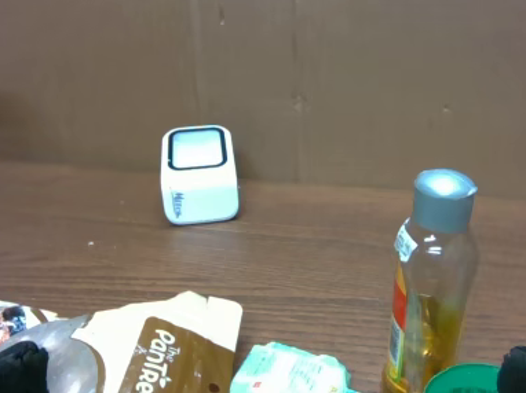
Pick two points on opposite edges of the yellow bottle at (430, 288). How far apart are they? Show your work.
Actual span ≈ 4.0 cm
Edges: (394, 285), (466, 292)
Apparent span = sqrt((466 - 394)^2 + (292 - 285)^2) = 72 px
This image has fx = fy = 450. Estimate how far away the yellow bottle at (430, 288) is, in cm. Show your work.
Depth = focal length * actual span / apparent span = 450 * 4.0 / 72 = 25.0 cm
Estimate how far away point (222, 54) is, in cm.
60.8
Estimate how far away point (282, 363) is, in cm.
29.5
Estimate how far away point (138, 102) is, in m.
0.676
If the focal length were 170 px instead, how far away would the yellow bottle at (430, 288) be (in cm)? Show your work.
Depth = focal length * actual span / apparent span = 170 * 4.0 / 72 = 9.4 cm
